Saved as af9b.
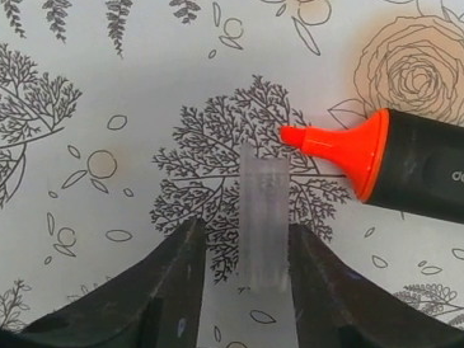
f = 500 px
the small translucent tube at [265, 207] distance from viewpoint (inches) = 6
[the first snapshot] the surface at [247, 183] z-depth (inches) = 6
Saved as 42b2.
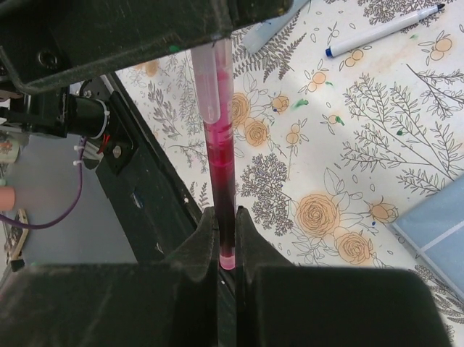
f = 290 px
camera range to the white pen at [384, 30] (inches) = 9
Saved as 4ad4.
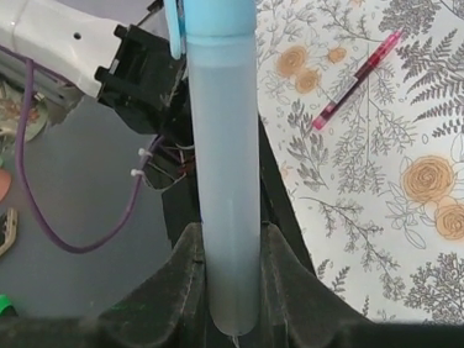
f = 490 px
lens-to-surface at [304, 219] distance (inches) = 17
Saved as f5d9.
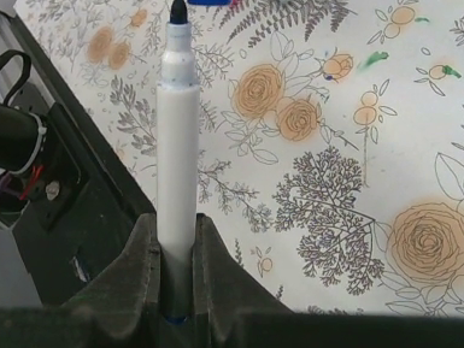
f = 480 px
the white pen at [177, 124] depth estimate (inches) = 4
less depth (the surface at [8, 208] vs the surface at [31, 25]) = surface at [8, 208]
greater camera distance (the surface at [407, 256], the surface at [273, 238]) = surface at [273, 238]
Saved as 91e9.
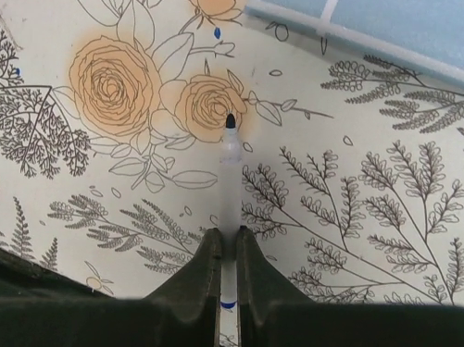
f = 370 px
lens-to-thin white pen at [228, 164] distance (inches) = 6
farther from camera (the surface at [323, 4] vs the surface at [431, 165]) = surface at [431, 165]
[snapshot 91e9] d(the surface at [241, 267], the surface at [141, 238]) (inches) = 3
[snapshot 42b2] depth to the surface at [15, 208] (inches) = 29
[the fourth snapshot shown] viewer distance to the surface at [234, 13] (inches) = 14
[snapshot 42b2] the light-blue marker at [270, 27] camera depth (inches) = 11
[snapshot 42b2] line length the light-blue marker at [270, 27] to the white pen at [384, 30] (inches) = 4
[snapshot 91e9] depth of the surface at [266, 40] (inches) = 5
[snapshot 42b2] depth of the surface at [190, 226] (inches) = 14
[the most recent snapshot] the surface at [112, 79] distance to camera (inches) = 6
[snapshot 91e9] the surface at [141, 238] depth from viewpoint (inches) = 7
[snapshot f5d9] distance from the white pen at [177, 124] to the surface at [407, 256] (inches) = 7
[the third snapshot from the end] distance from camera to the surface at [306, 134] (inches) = 18
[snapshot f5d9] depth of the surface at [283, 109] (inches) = 12
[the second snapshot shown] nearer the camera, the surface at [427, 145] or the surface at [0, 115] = surface at [427, 145]
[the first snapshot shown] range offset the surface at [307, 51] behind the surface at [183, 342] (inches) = 2
